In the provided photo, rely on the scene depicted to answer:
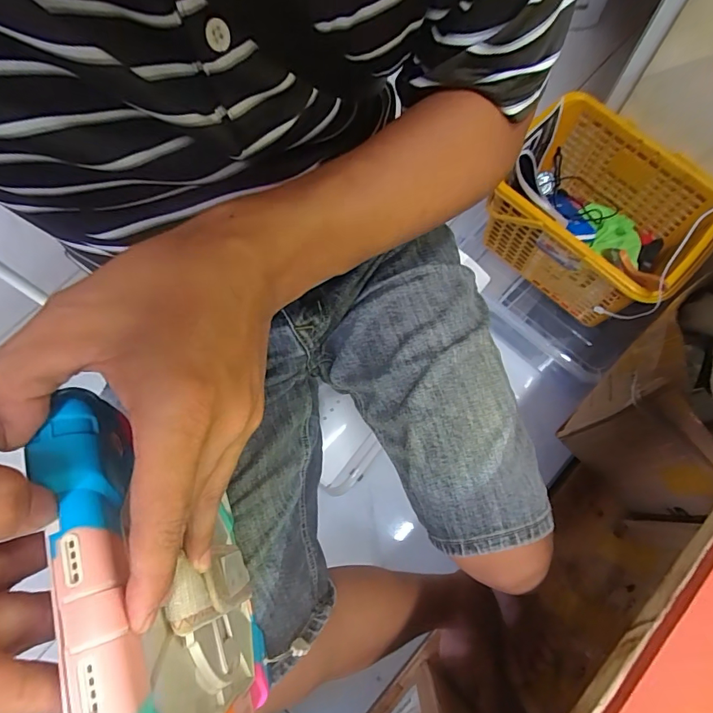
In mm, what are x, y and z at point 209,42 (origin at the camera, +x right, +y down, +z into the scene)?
(-62, -133, 209)

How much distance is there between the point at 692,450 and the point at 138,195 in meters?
0.69

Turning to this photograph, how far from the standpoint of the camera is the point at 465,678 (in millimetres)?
628

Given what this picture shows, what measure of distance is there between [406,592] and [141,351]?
0.50m

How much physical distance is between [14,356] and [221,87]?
0.501ft

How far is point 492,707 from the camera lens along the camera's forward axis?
598 millimetres

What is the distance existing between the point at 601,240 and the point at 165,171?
2.518 ft

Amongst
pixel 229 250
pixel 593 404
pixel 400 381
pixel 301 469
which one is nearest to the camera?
pixel 229 250

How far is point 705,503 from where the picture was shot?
548 mm

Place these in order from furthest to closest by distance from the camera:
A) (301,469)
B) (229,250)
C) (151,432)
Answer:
(301,469), (229,250), (151,432)

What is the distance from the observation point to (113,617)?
6.10 inches

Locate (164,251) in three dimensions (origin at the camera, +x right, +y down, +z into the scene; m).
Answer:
(-0.072, -0.039, 0.178)

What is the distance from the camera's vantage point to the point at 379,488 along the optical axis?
0.92 meters

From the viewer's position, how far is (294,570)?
1.334 feet

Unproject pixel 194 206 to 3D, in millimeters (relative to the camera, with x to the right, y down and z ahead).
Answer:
(-104, -95, 306)

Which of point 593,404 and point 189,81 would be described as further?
point 593,404

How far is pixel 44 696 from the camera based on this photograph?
14.0 centimetres

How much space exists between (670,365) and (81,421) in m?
0.66

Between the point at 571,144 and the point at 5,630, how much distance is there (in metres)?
0.99

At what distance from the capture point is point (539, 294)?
91.1cm

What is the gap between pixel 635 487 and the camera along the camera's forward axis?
2.260 ft

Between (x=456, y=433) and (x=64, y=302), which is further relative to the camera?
(x=456, y=433)

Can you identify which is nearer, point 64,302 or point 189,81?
point 64,302
